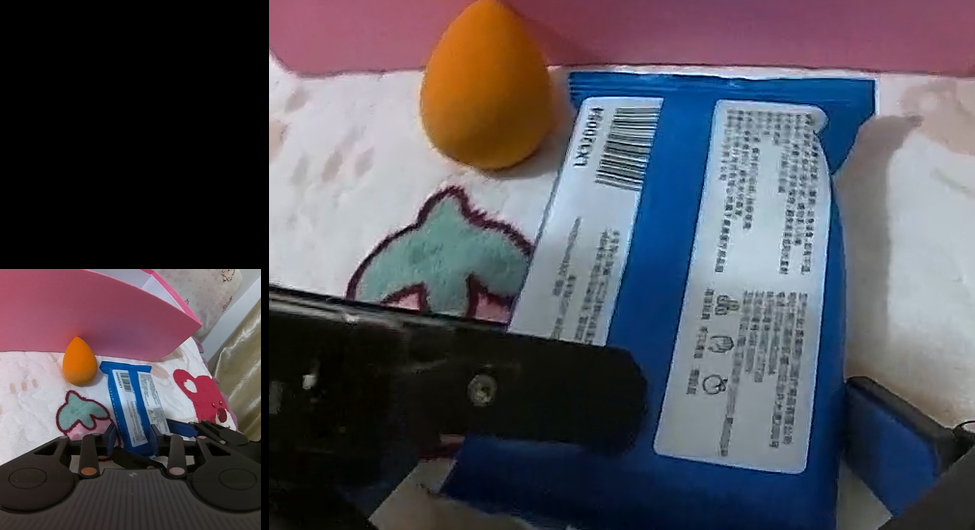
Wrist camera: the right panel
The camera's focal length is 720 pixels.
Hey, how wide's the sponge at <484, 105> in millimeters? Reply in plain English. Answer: Maybe 43 mm.
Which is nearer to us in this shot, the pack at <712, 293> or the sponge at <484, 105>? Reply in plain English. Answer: Pretty sure it's the pack.
